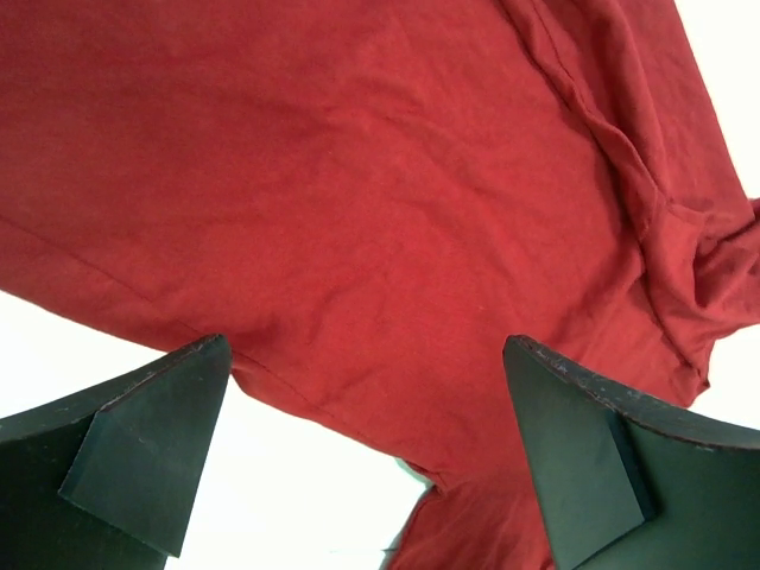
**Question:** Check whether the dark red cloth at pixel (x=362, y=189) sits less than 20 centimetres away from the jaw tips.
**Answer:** yes

